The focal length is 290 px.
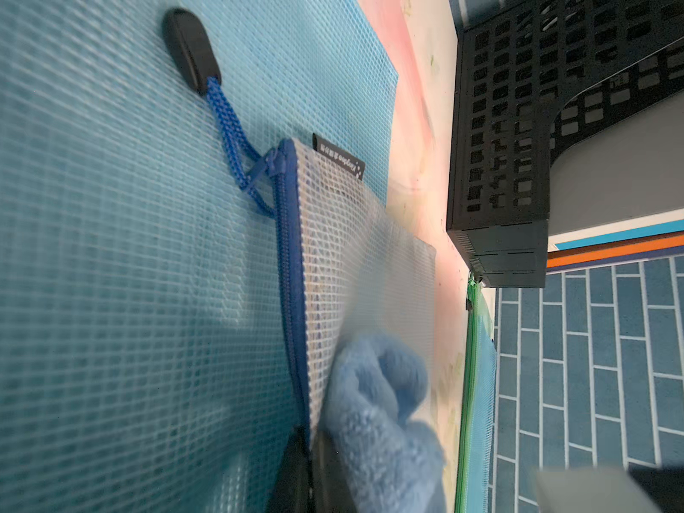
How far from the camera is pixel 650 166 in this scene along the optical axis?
0.325m

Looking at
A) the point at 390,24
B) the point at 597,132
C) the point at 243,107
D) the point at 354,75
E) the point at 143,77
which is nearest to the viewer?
the point at 143,77

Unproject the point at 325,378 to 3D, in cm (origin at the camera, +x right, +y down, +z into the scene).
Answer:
(-0.5, 3.6, 8.7)

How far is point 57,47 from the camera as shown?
5.7cm

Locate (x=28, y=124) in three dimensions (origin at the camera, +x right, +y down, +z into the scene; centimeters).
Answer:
(-6.4, -2.5, 5.3)

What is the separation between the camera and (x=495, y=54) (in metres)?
0.368

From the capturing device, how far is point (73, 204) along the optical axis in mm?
58

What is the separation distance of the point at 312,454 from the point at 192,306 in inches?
2.02

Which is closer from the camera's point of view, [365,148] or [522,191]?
[365,148]

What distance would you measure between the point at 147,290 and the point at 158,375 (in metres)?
0.022

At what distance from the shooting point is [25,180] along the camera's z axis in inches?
2.03

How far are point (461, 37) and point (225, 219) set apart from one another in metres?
0.433

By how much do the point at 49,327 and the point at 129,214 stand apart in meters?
0.028

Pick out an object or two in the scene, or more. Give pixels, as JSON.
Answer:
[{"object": "cloth", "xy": [382, 413]}]

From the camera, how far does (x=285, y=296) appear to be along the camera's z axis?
0.087 meters

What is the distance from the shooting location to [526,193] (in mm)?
310

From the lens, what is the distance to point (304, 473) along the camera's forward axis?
2.79 inches

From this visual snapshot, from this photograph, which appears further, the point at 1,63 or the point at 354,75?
the point at 354,75
